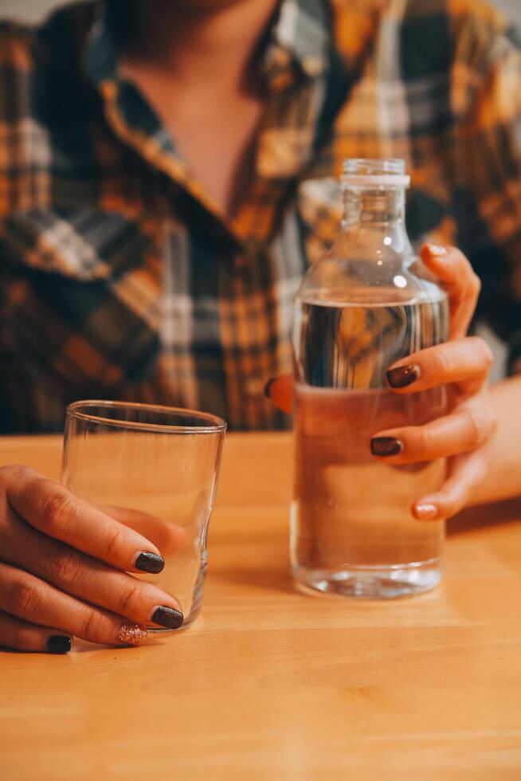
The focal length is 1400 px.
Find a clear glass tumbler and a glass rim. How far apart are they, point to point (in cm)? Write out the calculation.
Clear glass tumbler: pixel (150, 480), depth ≈ 58.8 cm
Glass rim: pixel (143, 425), depth ≈ 58.0 cm
Offset in the image plane ≈ 2.3 cm
Depth offset = 58.8 - 58.0 = 0.8 cm
Total distance = √(offset in the image plane² + depth offset²) = √(2.3² + 0.8²) = 2.4 cm
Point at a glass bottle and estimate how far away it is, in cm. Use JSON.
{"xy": [361, 405], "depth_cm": 64.3}
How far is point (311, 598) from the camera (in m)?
0.643
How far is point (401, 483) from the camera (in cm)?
64.9
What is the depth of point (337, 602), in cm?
63.9
